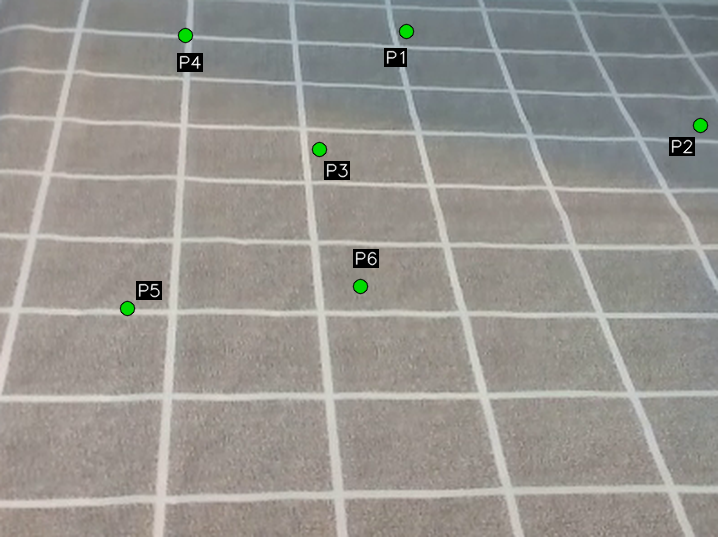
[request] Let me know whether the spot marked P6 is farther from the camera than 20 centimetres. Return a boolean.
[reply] true
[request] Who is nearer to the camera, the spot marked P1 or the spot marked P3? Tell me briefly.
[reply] The spot marked P3 is closer to the camera.
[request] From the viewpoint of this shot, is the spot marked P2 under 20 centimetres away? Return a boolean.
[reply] false
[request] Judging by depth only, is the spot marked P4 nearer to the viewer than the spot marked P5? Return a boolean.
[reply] false
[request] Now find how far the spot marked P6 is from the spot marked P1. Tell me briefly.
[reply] About 20.8 centimetres, straight-line.
